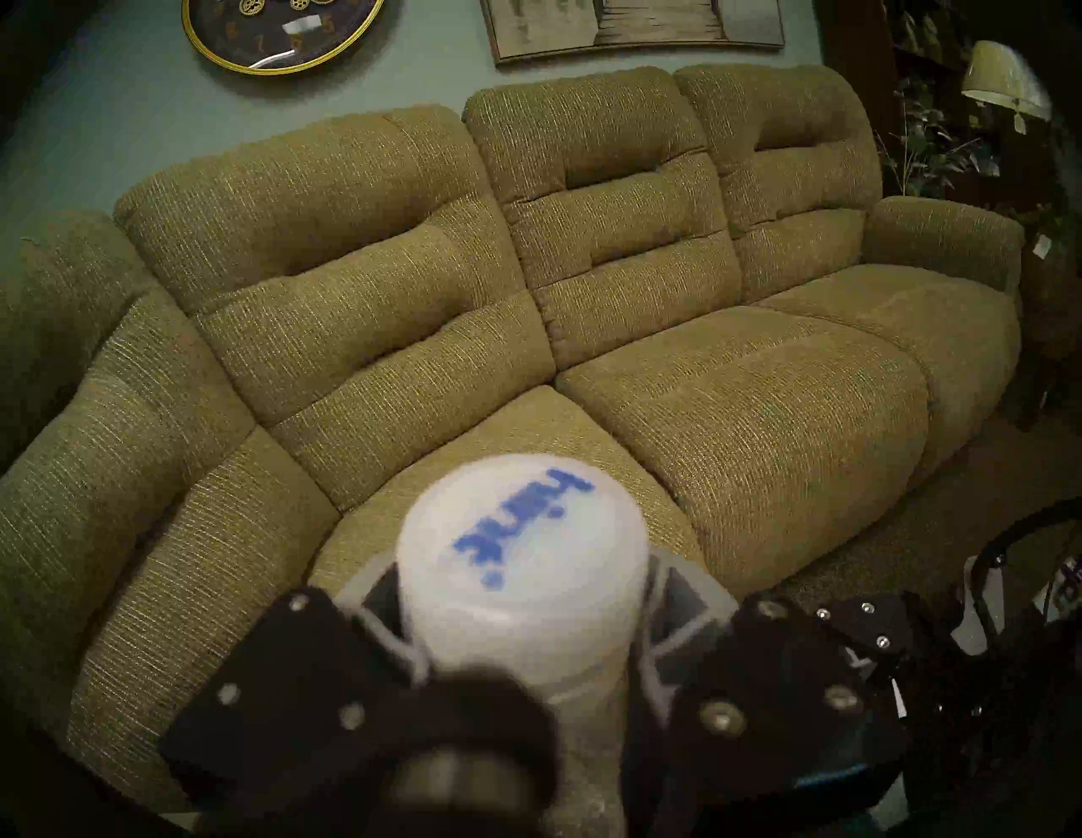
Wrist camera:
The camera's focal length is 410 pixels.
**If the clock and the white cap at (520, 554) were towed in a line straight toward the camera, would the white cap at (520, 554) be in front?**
yes

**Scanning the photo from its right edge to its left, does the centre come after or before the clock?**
before

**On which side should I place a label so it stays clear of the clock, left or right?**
right

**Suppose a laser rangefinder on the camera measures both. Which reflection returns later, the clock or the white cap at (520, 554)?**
the clock

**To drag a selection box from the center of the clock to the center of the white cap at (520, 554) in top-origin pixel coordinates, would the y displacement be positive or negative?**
positive

